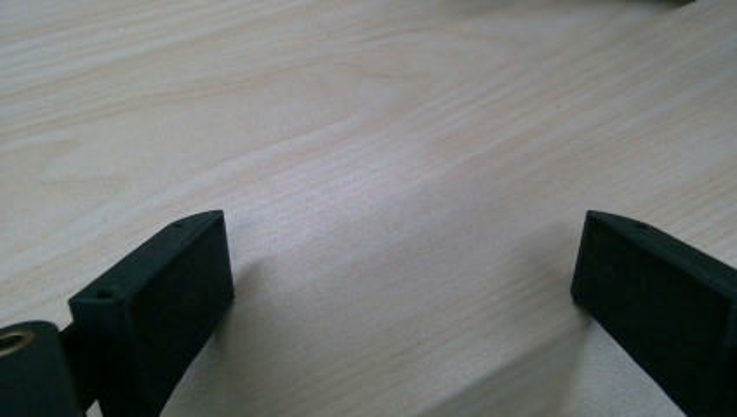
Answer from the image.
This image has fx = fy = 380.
depth check: pixel x=631, y=58 vs pixel x=379, y=301, which is farther
=> I think pixel x=631, y=58.
From this vantage point, how far off is pixel x=33, y=245, in centimetres?
=> I'd say 11.6cm.
What's the distance from my viewpoint to pixel x=86, y=214, in centimetres?
=> Approximately 12.0cm.
Depth estimate for pixel x=452, y=32, please. (in centimetres)
=> Its depth is about 16.7cm.
Which lies at a shorter distance from the camera: pixel x=261, y=244 or pixel x=332, y=51?
=> Pixel x=261, y=244, it seems.
